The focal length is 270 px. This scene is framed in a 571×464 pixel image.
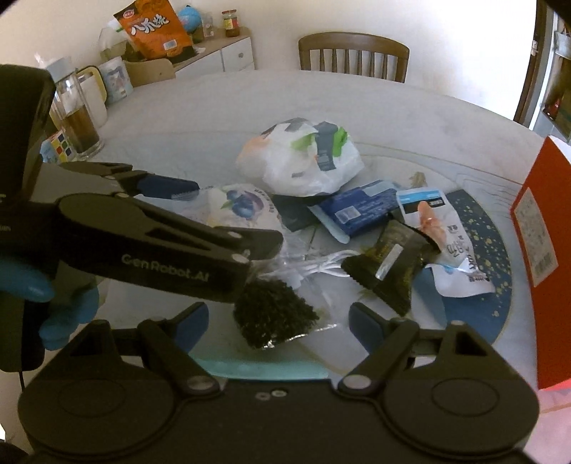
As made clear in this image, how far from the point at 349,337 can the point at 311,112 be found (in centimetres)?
33.1

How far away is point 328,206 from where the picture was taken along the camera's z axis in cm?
22.3

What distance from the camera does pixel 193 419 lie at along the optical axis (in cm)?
4.3

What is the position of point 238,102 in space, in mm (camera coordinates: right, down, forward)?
(-71, -245, 414)

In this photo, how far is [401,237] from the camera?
0.177 m

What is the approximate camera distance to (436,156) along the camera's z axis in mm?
287

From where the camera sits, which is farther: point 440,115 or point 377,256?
point 440,115

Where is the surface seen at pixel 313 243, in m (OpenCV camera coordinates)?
(0.028, 0.000, 0.218)

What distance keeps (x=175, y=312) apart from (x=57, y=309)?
10.0 centimetres

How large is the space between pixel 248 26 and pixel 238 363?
1.320 meters

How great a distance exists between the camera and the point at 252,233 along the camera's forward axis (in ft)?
0.524

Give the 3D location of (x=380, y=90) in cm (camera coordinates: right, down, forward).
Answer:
(19.4, -29.5, 42.4)

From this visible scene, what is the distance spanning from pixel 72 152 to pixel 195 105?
0.283m

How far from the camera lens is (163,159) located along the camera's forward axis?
0.325 meters

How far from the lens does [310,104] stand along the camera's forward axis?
1.270ft

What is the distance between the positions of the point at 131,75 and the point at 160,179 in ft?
2.332

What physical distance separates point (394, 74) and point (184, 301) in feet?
3.843

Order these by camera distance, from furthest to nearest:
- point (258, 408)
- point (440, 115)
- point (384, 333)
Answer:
point (440, 115) → point (384, 333) → point (258, 408)

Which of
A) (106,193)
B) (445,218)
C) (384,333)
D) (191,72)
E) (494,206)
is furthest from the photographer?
(191,72)

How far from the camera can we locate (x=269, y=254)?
0.549ft

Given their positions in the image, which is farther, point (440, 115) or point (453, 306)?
point (440, 115)

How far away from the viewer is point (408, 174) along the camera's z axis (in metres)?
0.265
